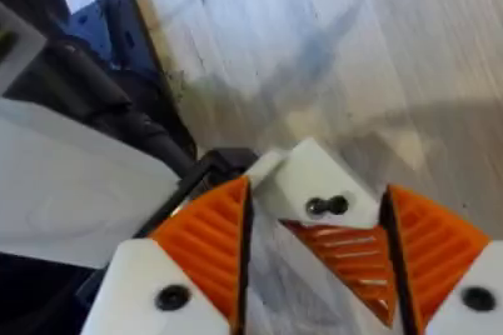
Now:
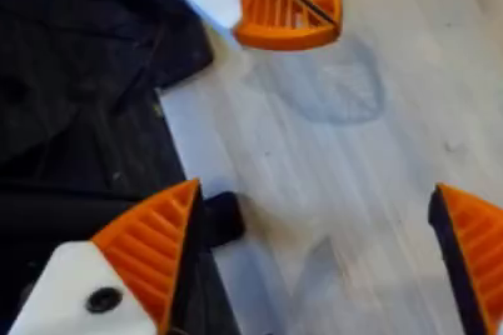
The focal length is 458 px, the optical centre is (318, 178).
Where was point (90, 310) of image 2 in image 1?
on the gripper
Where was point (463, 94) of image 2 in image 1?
hidden
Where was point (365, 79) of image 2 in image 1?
hidden
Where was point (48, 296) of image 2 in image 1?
on the gripper
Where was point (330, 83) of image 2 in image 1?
hidden
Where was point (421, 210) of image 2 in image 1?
out of view
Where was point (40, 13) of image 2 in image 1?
out of view
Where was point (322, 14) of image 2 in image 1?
out of view
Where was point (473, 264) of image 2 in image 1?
on the gripper
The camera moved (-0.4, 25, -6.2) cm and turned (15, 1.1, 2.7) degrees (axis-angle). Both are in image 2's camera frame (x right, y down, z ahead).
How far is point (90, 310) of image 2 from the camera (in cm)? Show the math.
Match in image 1: it moves with the camera, so can't triangulate
Estimated depth ≈ 13.0 cm
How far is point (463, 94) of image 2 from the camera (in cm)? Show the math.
Match in image 1: hidden, so can't triangulate
Estimated depth ≈ 40.3 cm
